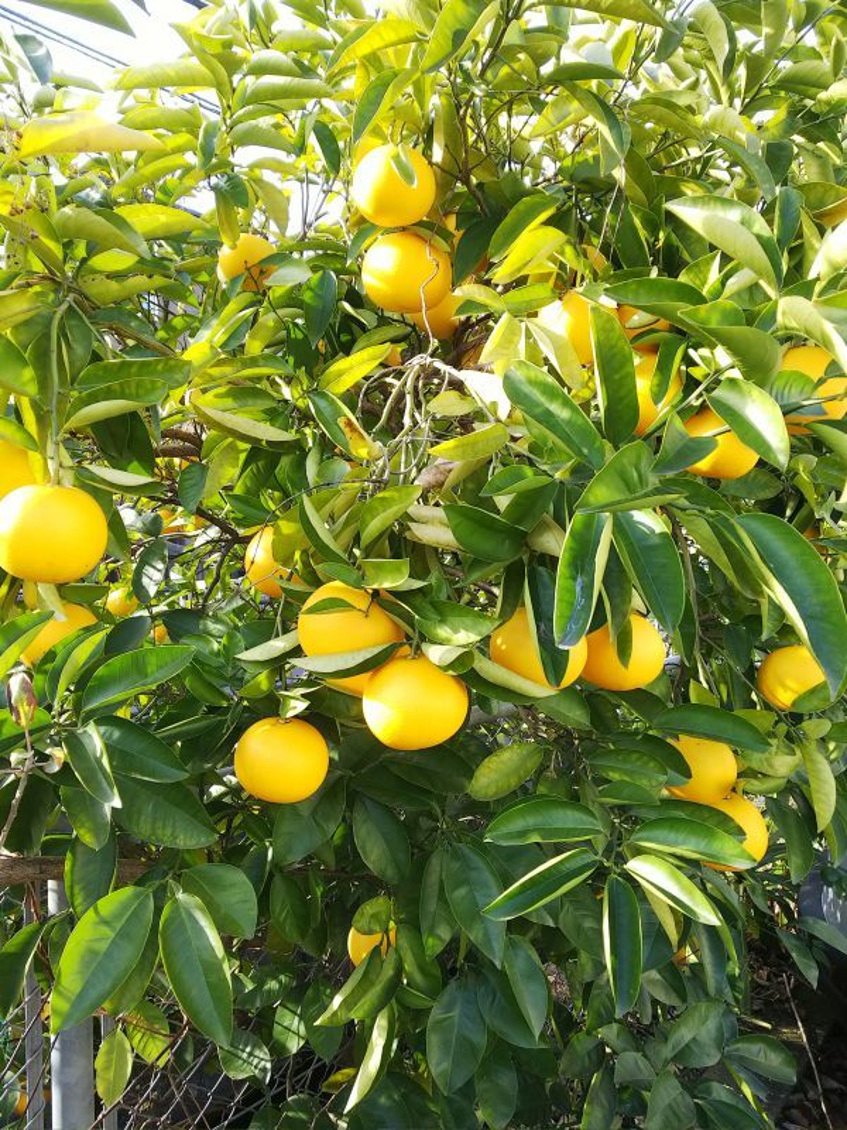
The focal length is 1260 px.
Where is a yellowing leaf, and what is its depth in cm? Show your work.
Pixel: (81, 136)
Edges: (21, 134), (157, 137)
Span in the image = sqrt((157 - 21)^2 + (137 - 134)^2) = 136 px
Real span ≈ 11.6 cm
Distance = focal length * real span / span in the image = 1260 * 11.6 / 136 = 107.5 cm
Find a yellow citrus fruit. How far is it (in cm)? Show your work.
Pixel: (346, 627)
Edges: (307, 601), (379, 646)
Span in the image = sqrt((379 - 307)^2 + (646 - 601)^2) = 85 px
Real span ≈ 7.2 cm
Distance = focal length * real span / span in the image = 1260 * 7.2 / 85 = 106.7 cm
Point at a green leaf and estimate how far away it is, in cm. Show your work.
Pixel: (100, 955)
Edges: (52, 1031), (141, 889)
Span in the image = sqrt((141 - 52)^2 + (1031 - 889)^2) = 168 px
Real span ≈ 13.4 cm
Distance = focal length * real span / span in the image = 1260 * 13.4 / 168 = 100.5 cm
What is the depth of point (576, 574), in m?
0.90
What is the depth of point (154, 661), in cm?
105.1
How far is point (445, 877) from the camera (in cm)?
125.6
